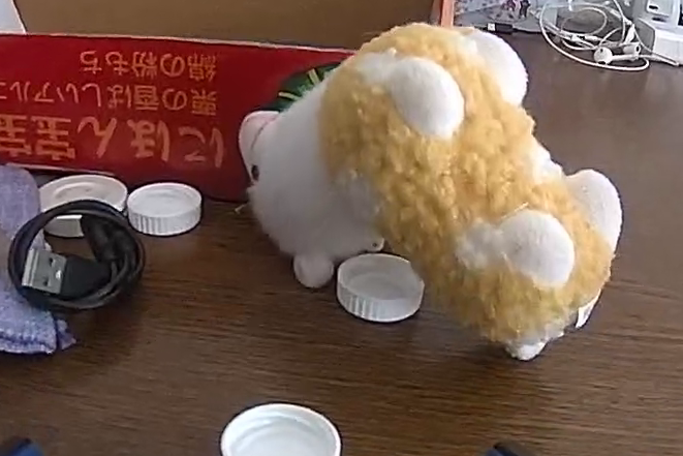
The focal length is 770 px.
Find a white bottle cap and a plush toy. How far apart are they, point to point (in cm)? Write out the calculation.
White bottle cap: pixel (277, 449), depth ≈ 19.5 cm
Plush toy: pixel (415, 150), depth ≈ 19.8 cm
Difference in the image plane ≈ 8.6 cm
Depth difference = 19.8 - 19.5 = 0.3 cm
Straight-line distance = √(difference in the image plane² + depth difference²) = √(8.6² + 0.3²) = 8.6 cm
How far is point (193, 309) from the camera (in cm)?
25.9
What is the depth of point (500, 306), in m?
0.203
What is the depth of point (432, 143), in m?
0.196
